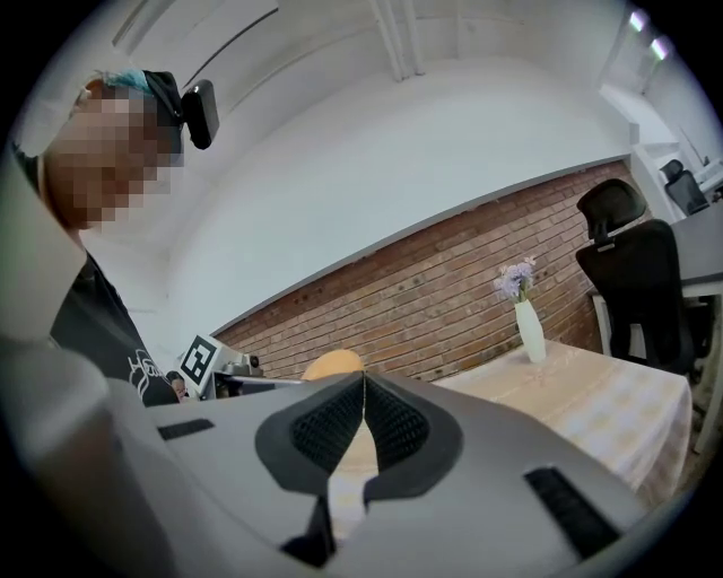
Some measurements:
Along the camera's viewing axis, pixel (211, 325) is 120.4 centimetres out.
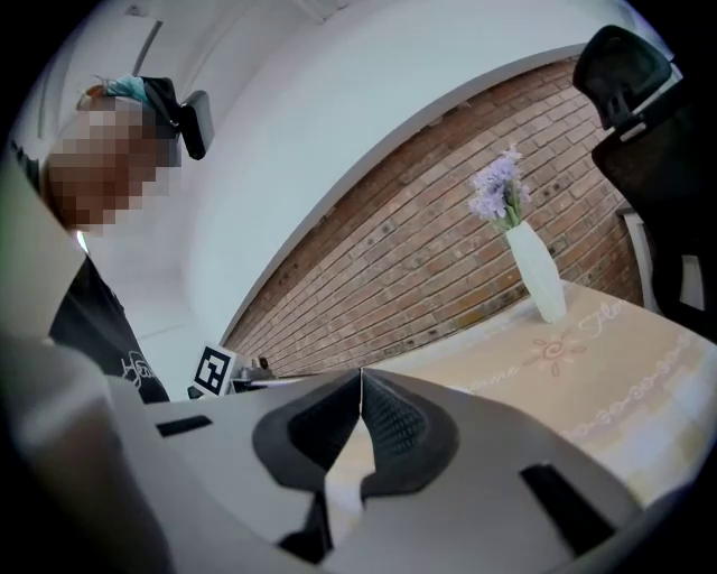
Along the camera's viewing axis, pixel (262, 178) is 77.8 centimetres out.
